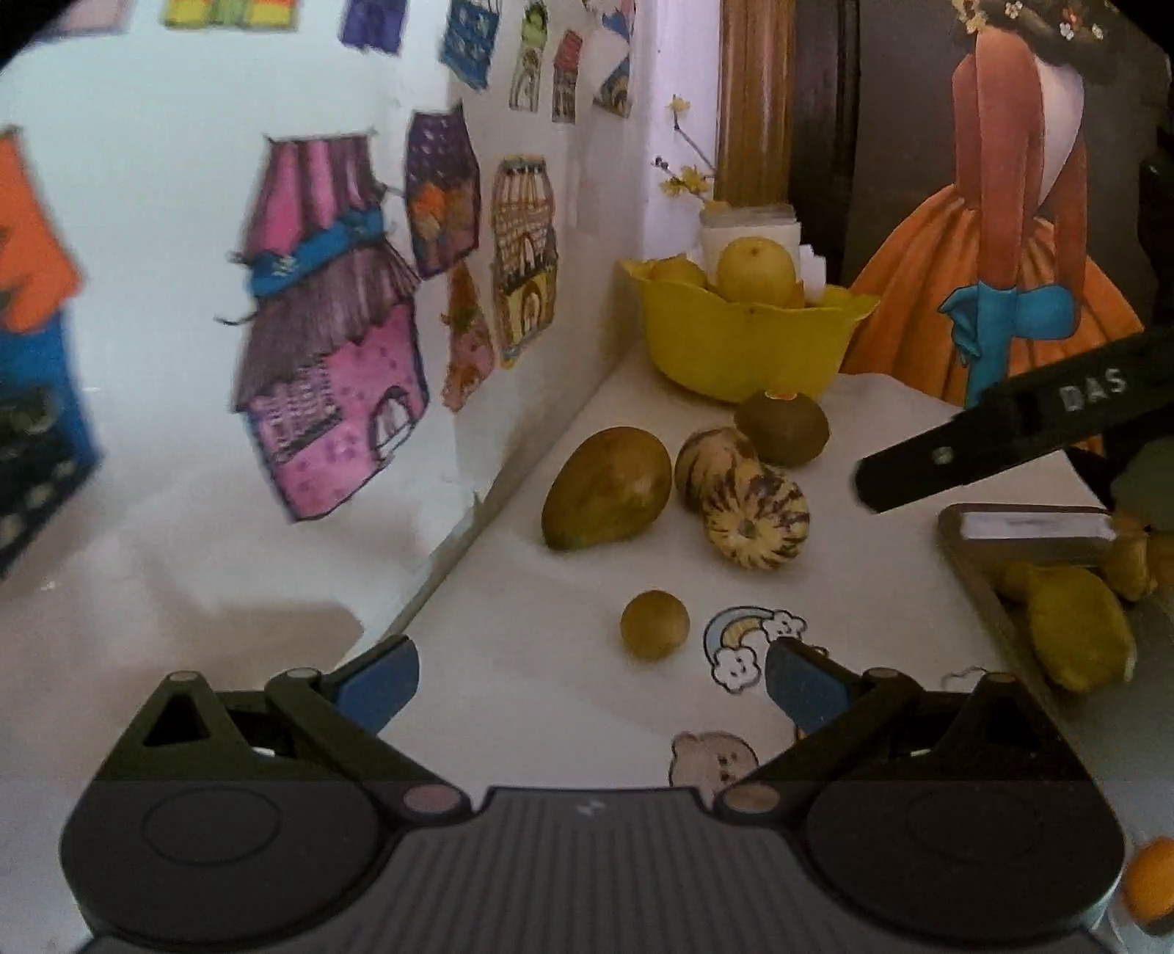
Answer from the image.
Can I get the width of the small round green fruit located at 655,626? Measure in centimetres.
2.8 centimetres.
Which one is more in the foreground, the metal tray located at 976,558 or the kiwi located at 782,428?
The metal tray.
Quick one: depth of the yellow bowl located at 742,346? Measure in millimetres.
361 millimetres.
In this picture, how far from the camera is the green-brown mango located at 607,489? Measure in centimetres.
24.7 centimetres.
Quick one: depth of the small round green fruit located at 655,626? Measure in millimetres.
201 millimetres.
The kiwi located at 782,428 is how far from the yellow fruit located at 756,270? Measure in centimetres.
10.4 centimetres.
